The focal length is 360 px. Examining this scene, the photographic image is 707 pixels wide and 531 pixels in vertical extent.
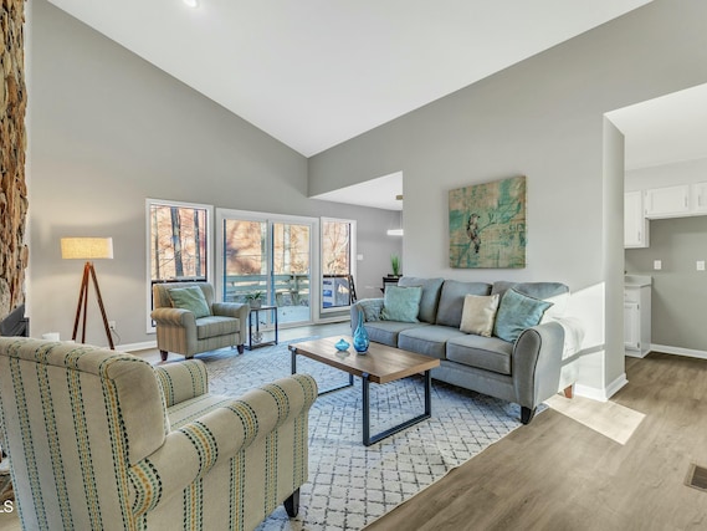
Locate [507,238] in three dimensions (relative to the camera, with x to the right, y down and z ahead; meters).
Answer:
(1.59, -0.28, 3.62)

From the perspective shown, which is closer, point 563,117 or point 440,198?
point 563,117

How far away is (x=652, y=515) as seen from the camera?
5.30 ft

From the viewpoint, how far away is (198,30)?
4.06 metres

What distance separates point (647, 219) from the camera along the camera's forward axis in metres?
4.38

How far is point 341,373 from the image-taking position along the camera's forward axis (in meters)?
3.74

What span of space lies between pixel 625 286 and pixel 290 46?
189 inches

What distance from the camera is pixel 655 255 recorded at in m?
4.43

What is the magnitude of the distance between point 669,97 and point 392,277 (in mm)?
5008

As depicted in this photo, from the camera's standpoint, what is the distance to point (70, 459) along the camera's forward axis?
3.66 feet

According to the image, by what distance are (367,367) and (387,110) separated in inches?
142

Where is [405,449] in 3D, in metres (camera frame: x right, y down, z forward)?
(0.33, 1.15, 2.23)

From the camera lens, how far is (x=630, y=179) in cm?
449

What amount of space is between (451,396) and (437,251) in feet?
6.12

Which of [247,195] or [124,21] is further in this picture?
[247,195]

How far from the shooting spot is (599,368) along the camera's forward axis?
2.99 meters

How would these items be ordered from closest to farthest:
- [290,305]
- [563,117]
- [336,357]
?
[336,357] → [563,117] → [290,305]

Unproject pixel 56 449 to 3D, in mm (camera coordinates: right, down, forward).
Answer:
(-902, 560, 1139)

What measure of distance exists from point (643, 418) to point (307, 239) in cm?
541

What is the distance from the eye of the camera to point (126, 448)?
3.27 ft

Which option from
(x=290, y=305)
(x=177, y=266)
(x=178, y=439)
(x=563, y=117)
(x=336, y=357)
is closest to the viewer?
(x=178, y=439)

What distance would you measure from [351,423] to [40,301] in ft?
13.3

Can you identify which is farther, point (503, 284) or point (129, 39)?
point (129, 39)
